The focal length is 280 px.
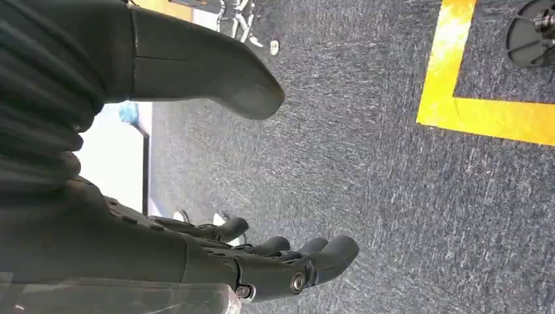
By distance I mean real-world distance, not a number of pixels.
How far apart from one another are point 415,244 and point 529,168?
0.828 ft

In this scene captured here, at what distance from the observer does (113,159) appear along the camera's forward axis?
266.3 centimetres

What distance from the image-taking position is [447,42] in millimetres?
518

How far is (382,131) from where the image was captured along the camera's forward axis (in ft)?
2.113

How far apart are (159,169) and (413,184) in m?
2.170

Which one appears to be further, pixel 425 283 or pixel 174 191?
pixel 174 191

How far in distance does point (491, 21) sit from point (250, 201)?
36.32 inches

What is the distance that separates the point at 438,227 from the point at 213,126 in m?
1.091

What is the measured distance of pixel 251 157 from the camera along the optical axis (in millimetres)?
1124

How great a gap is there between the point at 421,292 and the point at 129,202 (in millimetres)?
2685

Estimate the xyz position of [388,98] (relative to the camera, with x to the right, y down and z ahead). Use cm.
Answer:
(24.5, -13.5, 62.6)

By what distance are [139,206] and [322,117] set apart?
8.090 ft

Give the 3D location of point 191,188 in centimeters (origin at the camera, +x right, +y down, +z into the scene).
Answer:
(-53.2, 18.3, 174.3)

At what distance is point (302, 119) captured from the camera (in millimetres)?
861

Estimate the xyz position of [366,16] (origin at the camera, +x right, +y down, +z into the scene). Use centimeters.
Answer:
(20.5, -33.2, 65.5)

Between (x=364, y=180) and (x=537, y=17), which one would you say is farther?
(x=364, y=180)

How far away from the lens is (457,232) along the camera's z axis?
1.737ft

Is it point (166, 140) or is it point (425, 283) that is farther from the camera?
point (166, 140)

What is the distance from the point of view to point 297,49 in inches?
33.58

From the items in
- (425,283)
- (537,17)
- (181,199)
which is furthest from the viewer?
(181,199)

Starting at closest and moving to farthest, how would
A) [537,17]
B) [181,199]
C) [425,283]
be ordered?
[537,17] → [425,283] → [181,199]

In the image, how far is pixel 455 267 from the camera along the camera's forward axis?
21.18 inches

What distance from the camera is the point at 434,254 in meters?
0.566
